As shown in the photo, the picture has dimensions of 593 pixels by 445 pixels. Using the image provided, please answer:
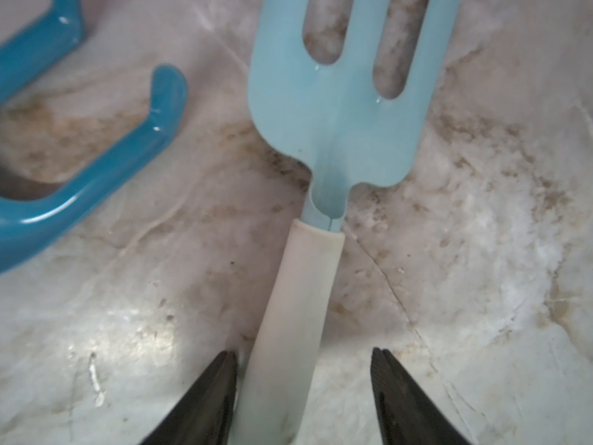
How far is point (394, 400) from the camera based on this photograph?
0.075 m

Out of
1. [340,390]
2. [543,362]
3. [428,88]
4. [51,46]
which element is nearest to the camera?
[51,46]

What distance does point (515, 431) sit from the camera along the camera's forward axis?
5.62 inches

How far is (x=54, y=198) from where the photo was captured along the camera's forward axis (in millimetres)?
72

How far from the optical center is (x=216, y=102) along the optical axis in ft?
0.262

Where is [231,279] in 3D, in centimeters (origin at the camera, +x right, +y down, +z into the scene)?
(-2.4, 1.9, 9.2)

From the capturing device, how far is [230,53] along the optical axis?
0.078 metres

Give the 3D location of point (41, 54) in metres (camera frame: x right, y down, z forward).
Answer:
(-0.066, -0.041, 0.067)

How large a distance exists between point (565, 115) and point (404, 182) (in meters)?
0.084

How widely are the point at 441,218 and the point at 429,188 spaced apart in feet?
0.048

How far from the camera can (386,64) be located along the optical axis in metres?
0.087

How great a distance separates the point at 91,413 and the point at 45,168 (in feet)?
0.261

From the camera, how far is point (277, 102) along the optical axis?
74 mm

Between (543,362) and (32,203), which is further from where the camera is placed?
(543,362)

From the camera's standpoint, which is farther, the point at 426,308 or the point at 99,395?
the point at 426,308

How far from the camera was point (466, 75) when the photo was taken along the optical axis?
3.70 inches

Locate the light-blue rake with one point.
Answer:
(341, 116)
